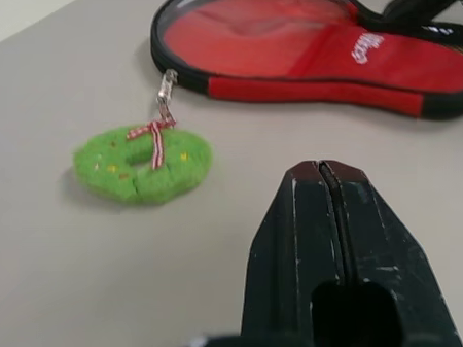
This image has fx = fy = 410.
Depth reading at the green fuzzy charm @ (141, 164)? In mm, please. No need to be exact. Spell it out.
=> Two hundred thirty-one millimetres.
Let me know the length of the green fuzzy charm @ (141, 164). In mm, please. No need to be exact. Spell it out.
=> Seventy-eight millimetres.
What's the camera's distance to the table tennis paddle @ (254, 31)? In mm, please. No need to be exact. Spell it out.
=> Three hundred thirty millimetres.
